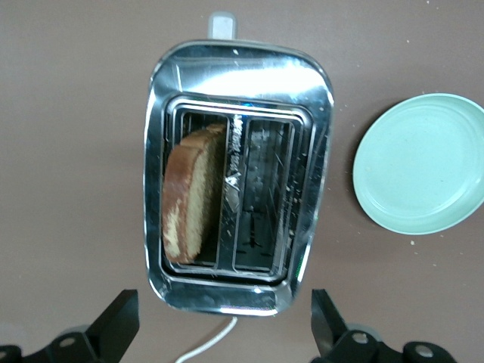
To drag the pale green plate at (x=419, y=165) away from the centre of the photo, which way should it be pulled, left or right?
right
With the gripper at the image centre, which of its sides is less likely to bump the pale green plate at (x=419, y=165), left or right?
left
